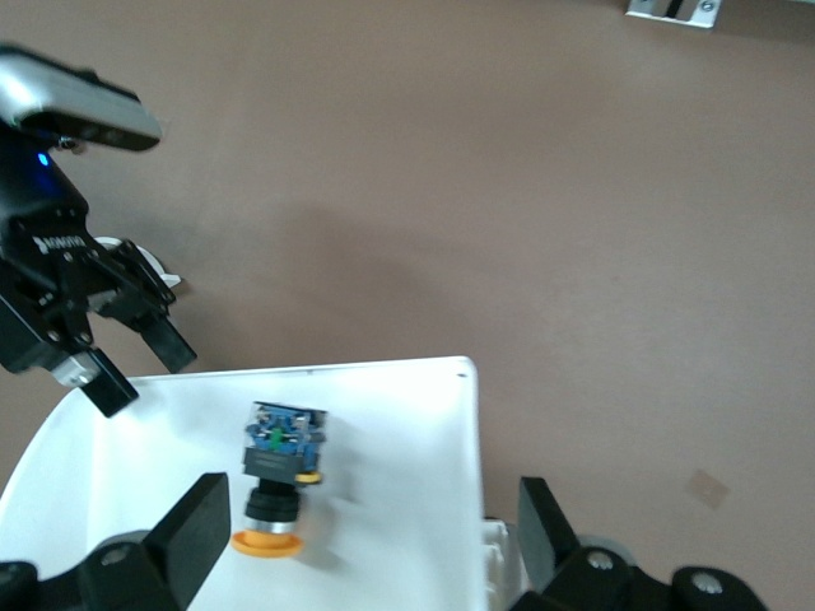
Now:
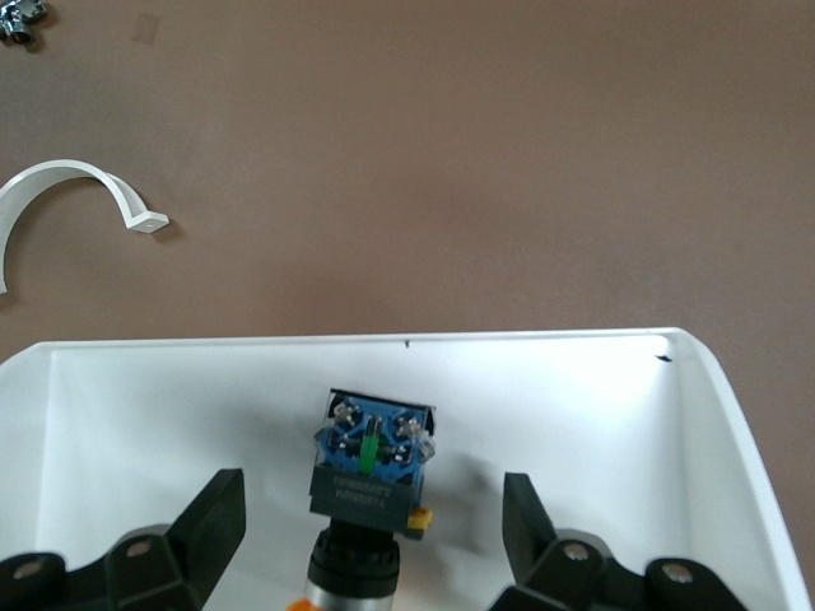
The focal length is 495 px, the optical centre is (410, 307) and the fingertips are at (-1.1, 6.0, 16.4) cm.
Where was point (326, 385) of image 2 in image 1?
[257, 399]
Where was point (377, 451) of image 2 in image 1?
[280, 436]
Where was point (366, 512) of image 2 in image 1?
[274, 472]
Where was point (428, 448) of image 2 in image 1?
[316, 435]
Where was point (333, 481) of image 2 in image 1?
[254, 455]
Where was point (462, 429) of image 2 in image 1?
[346, 428]
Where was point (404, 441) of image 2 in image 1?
[296, 430]
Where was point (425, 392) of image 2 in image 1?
[322, 402]
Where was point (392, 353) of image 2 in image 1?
[302, 378]
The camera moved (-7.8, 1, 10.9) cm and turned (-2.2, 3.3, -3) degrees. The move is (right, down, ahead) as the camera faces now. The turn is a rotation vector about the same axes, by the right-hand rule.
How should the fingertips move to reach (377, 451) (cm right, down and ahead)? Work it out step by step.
In image 1: (280, 436)
Lens distortion: small
Corrected for the turn = (280, 436) rotated by (2.2, -3.3, 3) degrees = (244, 410)
Shift in x = 244 - 377 = -133 px
Pixels from centre = 244 - 410 = -166 px
Depth = (focal length × move right - pixels from centre × move ahead) / shift = (495 × (-7.8) - (-166) × 10.9) / (-133) = (-3861 - (-1809.4)) / (-133) = -2051.6 / (-133) = 15.4 cm
Right of the camera = (x - centre x) × depth / focal length = (377 - 410) × 15.4 / 495 = -1.0 cm
Down from the camera = (y - centre y) × depth / focal length = (451 - 307) × 15.4 / 495 = 4.5 cm
Offset = (right, down, depth) - fingertips = (-1.0, 4.5, 15.4) - (-1.1, 6.0, 16.4) = (0.1, -1.5, -1.0) cm
Between the fingers? maybe
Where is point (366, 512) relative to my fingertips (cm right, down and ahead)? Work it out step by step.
In image 1: (274, 472)
Lens distortion: small
Corrected for the turn = (274, 472) rotated by (2.2, -3.3, 3) degrees = (237, 446)
Shift in x = 237 - 366 = -129 px
Pixels from centre = 237 - 410 = -173 px
Depth = (focal length × move right - pixels from centre × move ahead) / shift = (495 × (-7.8) - (-173) × 10.9) / (-129) = (-3861 - (-1885.7)) / (-129) = -1975.3 / (-129) = 15.3 cm
Right of the camera = (x - centre x) × depth / focal length = (366 - 410) × 15.3 / 495 = -1.4 cm
Down from the camera = (y - centre y) × depth / focal length = (512 - 307) × 15.3 / 495 = 6.3 cm
Offset = (right, down, depth) - fingertips = (-1.4, 6.3, 15.3) - (-1.1, 6.0, 16.4) = (-0.3, 0.3, -1.1) cm
Between the fingers? yes
